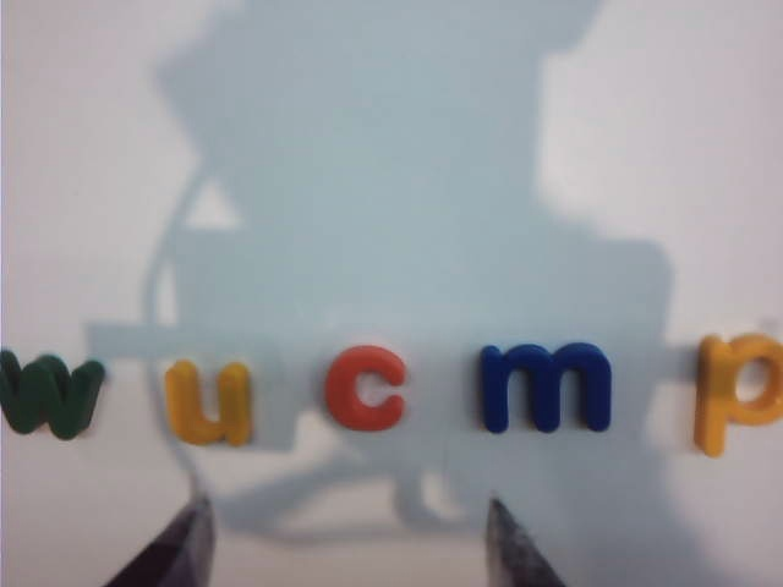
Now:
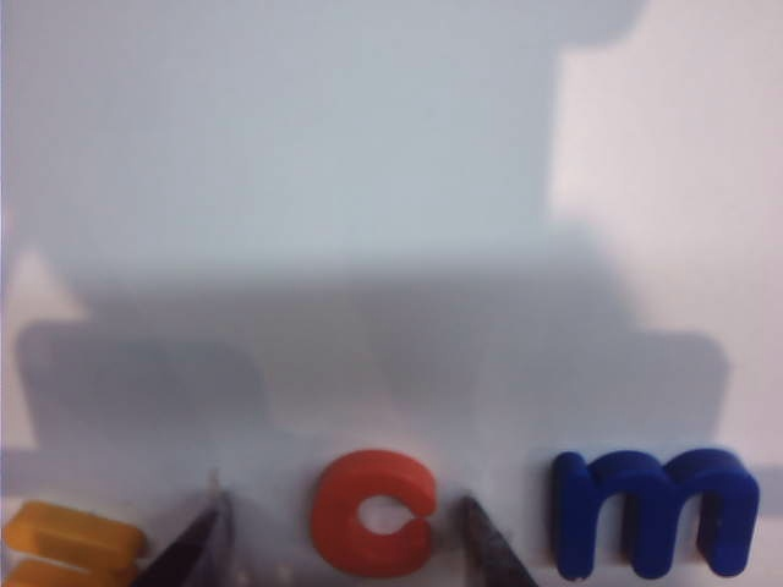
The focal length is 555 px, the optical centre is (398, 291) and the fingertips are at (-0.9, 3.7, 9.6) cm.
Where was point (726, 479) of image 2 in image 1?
[586, 356]
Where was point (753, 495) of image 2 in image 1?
[605, 367]
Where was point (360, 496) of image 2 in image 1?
[357, 370]
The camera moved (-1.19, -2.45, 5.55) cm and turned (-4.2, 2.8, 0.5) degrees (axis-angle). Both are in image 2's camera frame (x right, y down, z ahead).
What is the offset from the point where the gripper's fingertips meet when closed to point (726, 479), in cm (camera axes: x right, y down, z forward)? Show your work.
Match in image 1: (586, 356)
Lens distortion: small
Without the rotation = (586, 356) rotated by (4.2, -2.8, -0.5) degrees = (556, 313)
Parallax in x = 556 - 726 = -170 px
Pixels from centre = 556 - 398 = 158 px
Depth = (focal length · move right - pixels from centre · move ahead) / parallax = (555 · (-1.19) - 158 · 5.55) / (-170) = (-660.45 - 876.9) / (-170) = -1537.35 / (-170) = 9.0 cm
Right of the camera = (x - centre x) · depth / focal length = (726 - 398) · 9.0 / 555 = 5.3 cm
Down from the camera = (y - centre y) · depth / focal length = (479 - 291) · 9.0 / 555 = 3.0 cm
From the fingertips = (right, down, depth) - fingertips = (5.3, 3.0, 9.0) - (-0.9, 3.7, 9.6) = (6.2, -0.7, -0.6) cm
Between the fingers? no
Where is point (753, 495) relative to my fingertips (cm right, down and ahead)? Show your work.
Match in image 1: (605, 367)
Lens distortion: small
Without the rotation = (605, 367) rotated by (4.2, -2.8, -0.5) degrees = (574, 323)
Parallax in x = 574 - 753 = -179 px
Pixels from centre = 574 - 398 = 176 px
Depth = (focal length · move right - pixels from centre · move ahead) / parallax = (555 · (-1.19) - 176 · 5.55) / (-179) = (-660.45 - 976.8) / (-179) = -1637.25 / (-179) = 9.1 cm
Right of the camera = (x - centre x) · depth / focal length = (753 - 398) · 9.1 / 555 = 5.8 cm
Down from the camera = (y - centre y) · depth / focal length = (495 - 291) · 9.1 / 555 = 3.3 cm
From the fingertips = (right, down, depth) - fingertips = (5.8, 3.3, 9.1) - (-0.9, 3.7, 9.6) = (6.7, -0.4, -0.5) cm
Between the fingers? no
